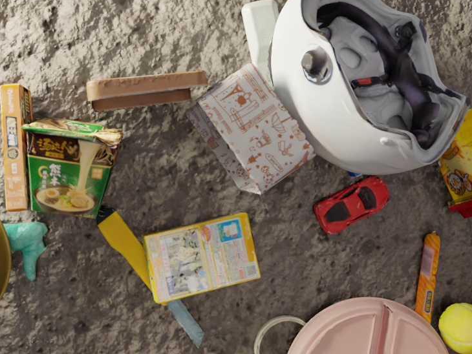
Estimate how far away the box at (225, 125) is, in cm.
71.1
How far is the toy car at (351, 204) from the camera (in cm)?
79.5
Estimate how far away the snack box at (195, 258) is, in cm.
76.3
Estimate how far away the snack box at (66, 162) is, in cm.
73.3
